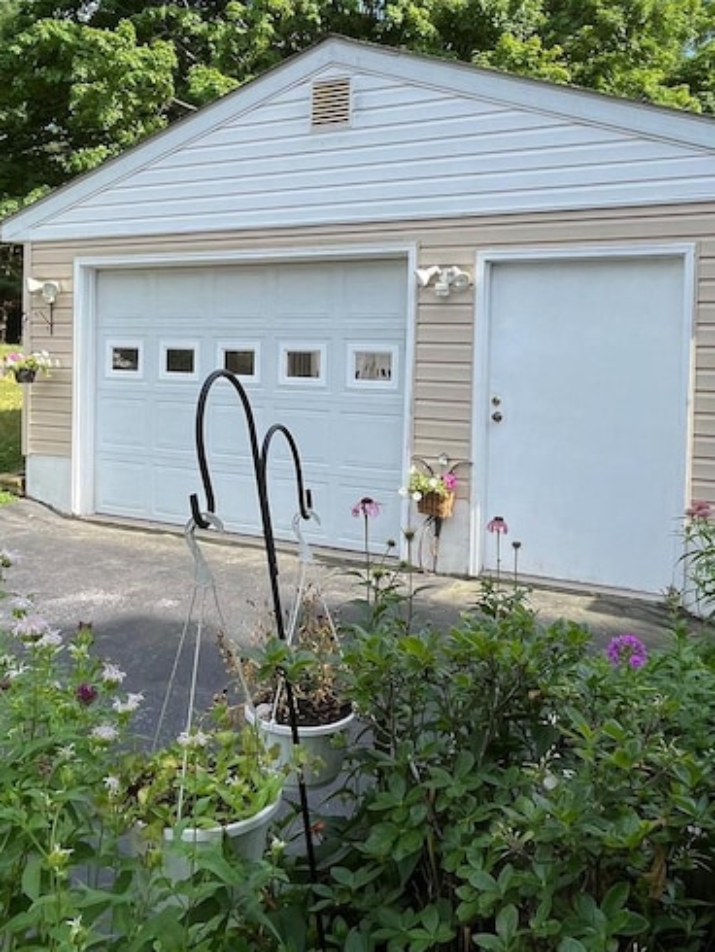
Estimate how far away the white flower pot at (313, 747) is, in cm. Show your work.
Opposite edges: (250, 721), (354, 721)
True size ≈ 22.8 cm
Size in the image = 354 - 250 = 104 px
Focal length ≈ 810 px
Depth = focal length · true size / size in the image = 810 · 22.8 / 104 = 177.6 cm
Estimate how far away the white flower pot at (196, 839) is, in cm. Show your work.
Opposite edges: (121, 844), (279, 811)
True size ≈ 27.2 cm
Size in the image = √((279 - 121)² + (844 - 811)²) = 161 px
Depth = focal length · true size / size in the image = 810 · 27.2 / 161 = 136.8 cm
